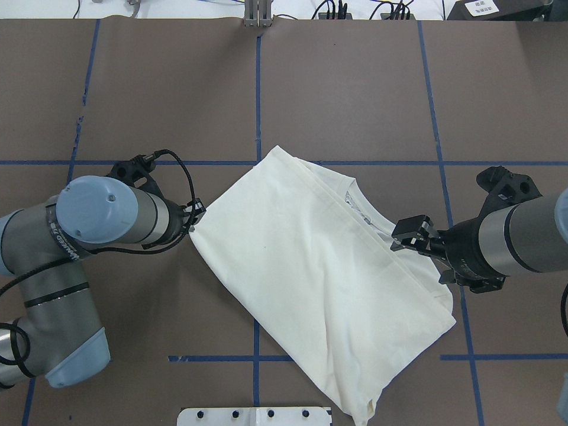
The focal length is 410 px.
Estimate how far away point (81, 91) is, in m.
0.96
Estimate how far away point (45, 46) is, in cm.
100.8
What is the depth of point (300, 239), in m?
0.83
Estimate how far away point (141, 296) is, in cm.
79.5
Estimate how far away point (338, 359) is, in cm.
72.8
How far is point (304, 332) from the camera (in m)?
0.76
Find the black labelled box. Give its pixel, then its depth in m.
(465, 10), 1.118 m
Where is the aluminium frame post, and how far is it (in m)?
(257, 13), 0.995 m
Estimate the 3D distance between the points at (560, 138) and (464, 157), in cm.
23.1
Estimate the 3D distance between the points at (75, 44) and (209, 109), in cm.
38.8
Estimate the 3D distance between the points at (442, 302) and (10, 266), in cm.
71.2
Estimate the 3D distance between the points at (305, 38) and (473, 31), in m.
0.42
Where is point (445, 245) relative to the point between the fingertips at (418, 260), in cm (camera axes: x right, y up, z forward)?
-0.9, 3.3, -11.8
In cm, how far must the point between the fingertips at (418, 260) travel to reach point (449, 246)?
13.3
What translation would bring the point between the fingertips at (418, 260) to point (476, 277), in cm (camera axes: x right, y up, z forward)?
2.0, -0.5, -13.7
